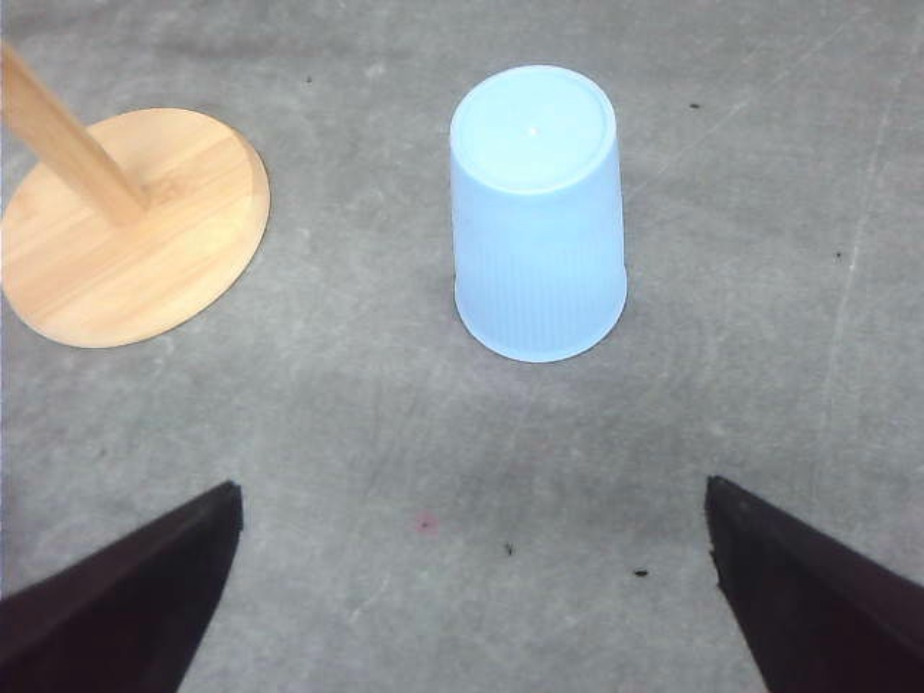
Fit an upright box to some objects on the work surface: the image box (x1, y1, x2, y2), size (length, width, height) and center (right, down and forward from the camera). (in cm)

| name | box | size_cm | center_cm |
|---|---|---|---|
| light blue plastic cup | [450, 65, 627, 362] | [6.8, 6.8, 10.9] | [2.8, -4.2, 26.7] |

